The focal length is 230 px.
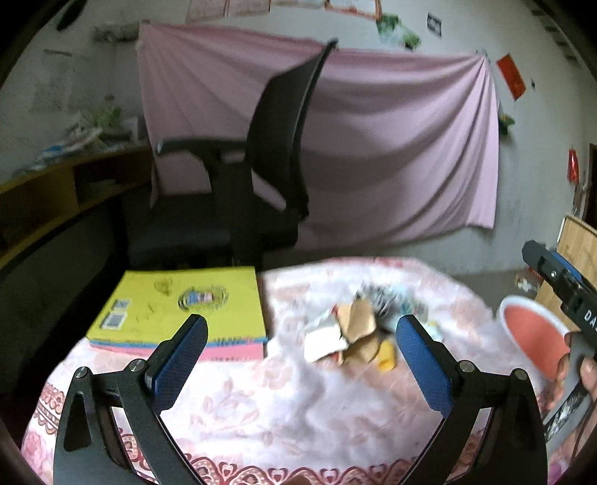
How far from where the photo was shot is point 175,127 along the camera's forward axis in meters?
0.716

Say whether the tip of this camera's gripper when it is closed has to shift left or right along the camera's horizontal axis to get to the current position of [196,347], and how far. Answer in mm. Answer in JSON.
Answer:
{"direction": "left", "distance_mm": 47}

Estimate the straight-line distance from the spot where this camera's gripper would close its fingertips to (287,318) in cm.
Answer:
10.7

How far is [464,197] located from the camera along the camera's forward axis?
3.381 ft

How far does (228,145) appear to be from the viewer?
32.7cm

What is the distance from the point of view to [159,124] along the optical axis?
68.2cm

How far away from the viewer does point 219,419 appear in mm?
129

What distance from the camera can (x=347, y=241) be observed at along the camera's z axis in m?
1.059

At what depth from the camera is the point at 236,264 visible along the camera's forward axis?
1.493 feet

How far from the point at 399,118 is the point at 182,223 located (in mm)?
978

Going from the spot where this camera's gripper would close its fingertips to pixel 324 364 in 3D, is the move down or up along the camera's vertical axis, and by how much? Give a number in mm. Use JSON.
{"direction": "down", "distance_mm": 65}

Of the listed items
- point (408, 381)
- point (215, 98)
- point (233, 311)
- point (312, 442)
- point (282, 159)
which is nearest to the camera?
point (312, 442)

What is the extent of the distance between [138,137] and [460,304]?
115.2 cm

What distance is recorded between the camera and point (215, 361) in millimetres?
180

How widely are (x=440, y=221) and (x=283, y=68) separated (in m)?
1.071

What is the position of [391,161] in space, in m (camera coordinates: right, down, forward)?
(0.415, -0.408, 0.920)

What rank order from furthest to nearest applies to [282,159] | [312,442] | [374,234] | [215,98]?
[374,234]
[215,98]
[282,159]
[312,442]

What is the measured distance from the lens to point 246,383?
163 millimetres

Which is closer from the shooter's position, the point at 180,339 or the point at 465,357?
the point at 180,339

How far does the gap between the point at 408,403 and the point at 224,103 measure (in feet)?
3.253

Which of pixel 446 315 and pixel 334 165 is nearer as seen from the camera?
pixel 446 315

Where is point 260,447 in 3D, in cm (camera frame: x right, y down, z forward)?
(-2.6, 13.2, 11.1)

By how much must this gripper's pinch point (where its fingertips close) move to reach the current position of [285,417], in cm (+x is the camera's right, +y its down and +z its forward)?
(-1.0, 8.7, 0.6)

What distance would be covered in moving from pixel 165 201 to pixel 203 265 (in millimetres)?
431

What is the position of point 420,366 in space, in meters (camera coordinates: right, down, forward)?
(0.050, 0.048, 0.077)

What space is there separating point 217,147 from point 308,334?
0.985ft

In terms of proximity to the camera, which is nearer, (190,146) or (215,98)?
(190,146)
